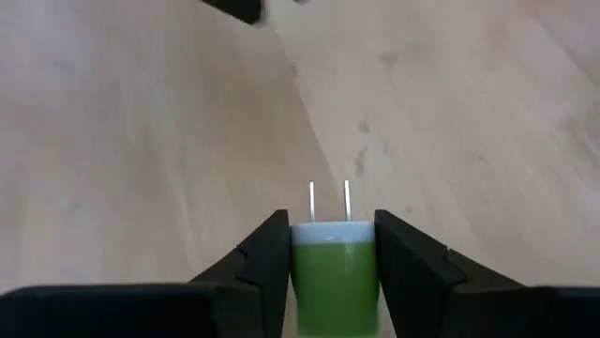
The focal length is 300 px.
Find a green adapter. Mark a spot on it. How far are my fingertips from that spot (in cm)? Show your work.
Where the fingertips would meet: at (330, 222), depth ≈ 10.9 cm
Green adapter: at (334, 265), depth ≈ 8.7 cm
Ahead = object depth − fingertip depth = 8.7 − 10.9 = -2.2 cm
Right of the fingertips ≈ -0.1 cm
Down from the fingertips ≈ 0.9 cm
Total distance = √(ahead² + right² + down²) = √((-2.2)² + (-0.1)² + 0.9²) = 2.4 cm
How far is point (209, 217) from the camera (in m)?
0.131
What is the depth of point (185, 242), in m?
0.127
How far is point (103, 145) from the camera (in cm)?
14.8
